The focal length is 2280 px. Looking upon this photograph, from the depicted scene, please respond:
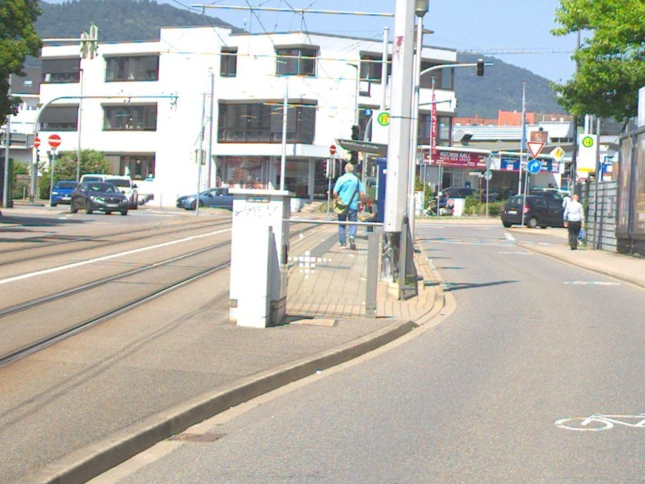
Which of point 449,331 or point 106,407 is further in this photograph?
point 449,331

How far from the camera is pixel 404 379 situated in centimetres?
1862

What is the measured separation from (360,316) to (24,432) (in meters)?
11.7

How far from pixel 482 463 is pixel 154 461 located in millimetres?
1830

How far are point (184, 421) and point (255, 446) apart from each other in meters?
0.59

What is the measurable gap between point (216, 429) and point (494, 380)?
4.44 meters

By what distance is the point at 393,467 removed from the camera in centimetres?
1256

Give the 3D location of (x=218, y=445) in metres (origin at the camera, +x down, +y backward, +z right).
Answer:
(1.20, -13.62, -0.62)

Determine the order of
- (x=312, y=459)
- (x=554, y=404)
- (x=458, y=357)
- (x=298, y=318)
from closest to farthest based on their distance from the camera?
(x=312, y=459)
(x=554, y=404)
(x=458, y=357)
(x=298, y=318)

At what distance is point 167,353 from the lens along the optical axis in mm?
18528

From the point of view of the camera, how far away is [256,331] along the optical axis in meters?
21.6

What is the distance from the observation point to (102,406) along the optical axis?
46.8 feet

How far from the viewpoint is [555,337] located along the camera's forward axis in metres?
23.9

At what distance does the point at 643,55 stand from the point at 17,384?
190ft

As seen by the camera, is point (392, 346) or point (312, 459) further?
point (392, 346)

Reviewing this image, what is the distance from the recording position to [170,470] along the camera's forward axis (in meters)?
12.3

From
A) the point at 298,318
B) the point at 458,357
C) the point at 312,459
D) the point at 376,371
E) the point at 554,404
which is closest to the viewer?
the point at 312,459

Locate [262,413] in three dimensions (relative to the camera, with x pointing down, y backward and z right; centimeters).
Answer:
(116, -1557, -41)

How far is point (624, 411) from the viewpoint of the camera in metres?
15.8

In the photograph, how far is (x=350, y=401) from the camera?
54.9ft

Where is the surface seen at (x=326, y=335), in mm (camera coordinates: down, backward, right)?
(886, -21990, 34)

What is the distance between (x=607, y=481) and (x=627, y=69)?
59.6 meters

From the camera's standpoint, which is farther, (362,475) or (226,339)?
(226,339)
